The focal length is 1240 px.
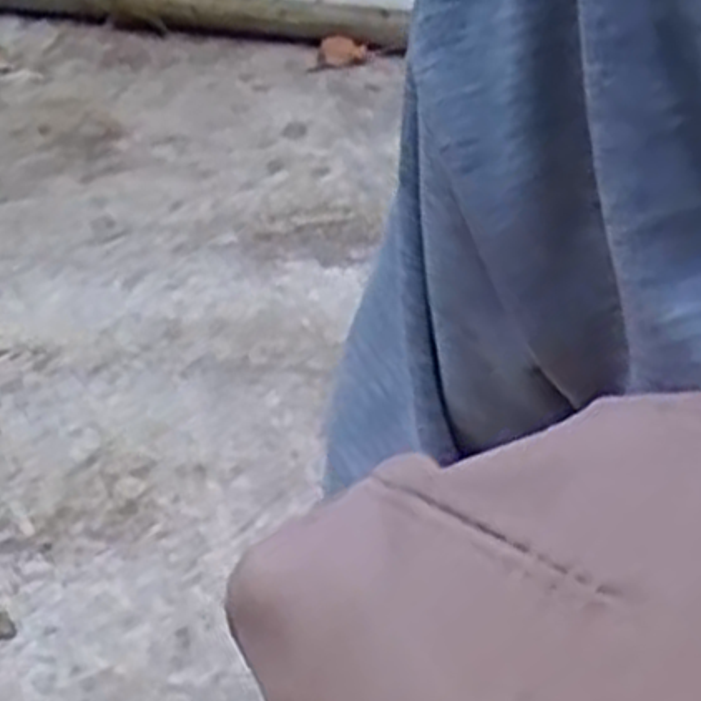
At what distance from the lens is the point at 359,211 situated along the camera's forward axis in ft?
3.474

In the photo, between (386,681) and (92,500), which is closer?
(386,681)

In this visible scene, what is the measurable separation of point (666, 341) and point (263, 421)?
0.602m

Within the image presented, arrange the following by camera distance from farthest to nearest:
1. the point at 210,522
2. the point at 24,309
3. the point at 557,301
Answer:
1. the point at 24,309
2. the point at 210,522
3. the point at 557,301

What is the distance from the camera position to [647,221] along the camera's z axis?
263 millimetres

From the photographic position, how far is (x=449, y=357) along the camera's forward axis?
333 mm

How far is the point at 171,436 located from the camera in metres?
0.836

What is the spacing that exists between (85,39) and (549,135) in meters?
1.141

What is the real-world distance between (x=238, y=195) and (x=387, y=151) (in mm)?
152

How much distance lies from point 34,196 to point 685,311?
88.7 cm

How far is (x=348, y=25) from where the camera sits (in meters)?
1.311

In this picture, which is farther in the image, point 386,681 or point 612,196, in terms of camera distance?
point 612,196

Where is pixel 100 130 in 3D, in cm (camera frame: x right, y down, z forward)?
(-24.3, -21.4, 119.1)

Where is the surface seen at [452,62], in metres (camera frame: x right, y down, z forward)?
(0.023, -0.065, 0.281)

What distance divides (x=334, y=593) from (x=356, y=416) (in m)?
0.209

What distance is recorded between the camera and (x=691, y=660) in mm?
158

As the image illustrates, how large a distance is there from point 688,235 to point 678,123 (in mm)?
24

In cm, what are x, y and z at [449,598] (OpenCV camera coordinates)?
(1.3, 3.4, 17.0)

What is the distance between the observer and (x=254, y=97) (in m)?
1.238

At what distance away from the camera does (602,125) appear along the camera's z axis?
257mm

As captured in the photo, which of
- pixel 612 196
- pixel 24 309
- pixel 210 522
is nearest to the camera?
pixel 612 196

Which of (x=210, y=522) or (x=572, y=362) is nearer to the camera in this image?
(x=572, y=362)

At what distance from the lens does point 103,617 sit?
710 millimetres
